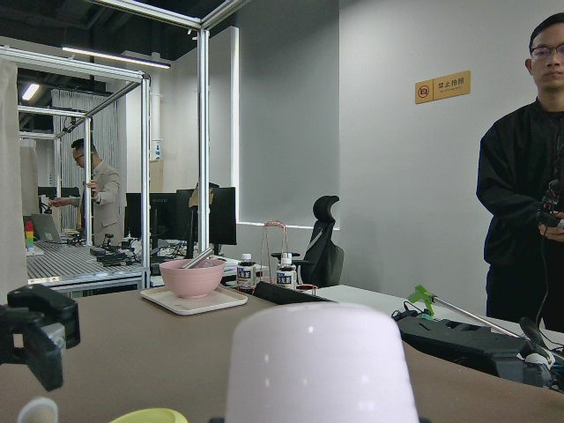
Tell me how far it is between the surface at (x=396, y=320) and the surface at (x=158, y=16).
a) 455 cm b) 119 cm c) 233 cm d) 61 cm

b) 119 cm

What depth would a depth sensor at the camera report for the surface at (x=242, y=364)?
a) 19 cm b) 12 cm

b) 12 cm

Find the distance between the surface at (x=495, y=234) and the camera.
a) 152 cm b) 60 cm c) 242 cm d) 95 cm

a) 152 cm

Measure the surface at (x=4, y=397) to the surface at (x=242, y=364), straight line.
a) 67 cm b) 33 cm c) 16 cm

a) 67 cm

